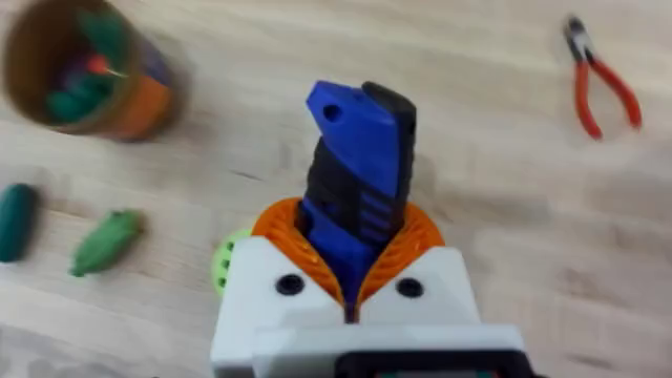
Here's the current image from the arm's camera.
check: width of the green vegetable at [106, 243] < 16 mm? no
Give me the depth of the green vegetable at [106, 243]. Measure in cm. 41.5 cm
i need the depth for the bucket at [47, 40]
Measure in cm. 40.3 cm
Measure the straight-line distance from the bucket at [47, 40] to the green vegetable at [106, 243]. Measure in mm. 223 mm
